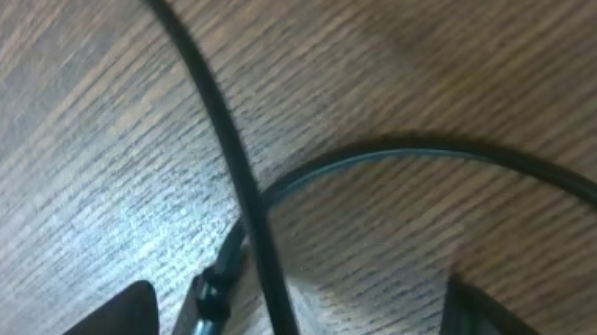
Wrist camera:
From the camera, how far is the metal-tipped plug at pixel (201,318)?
approximately 11.7 centimeters
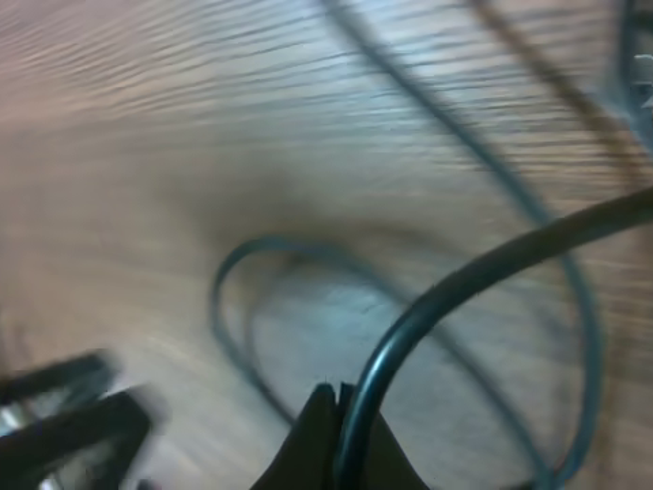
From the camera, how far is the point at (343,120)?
approximately 13.5 centimeters
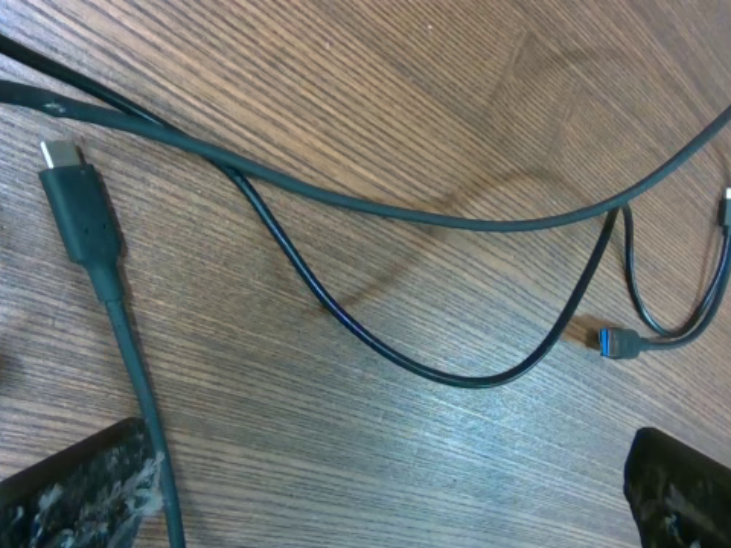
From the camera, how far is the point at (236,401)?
approximately 15.5 centimeters
